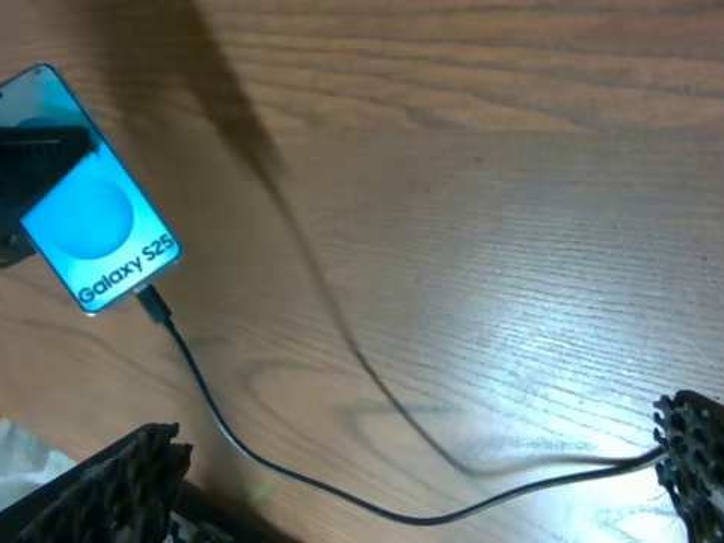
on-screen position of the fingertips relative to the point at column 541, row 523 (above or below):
above
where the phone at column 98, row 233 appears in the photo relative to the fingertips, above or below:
above
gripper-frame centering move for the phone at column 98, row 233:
left 0.182m, down 0.030m
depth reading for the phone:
0.290m
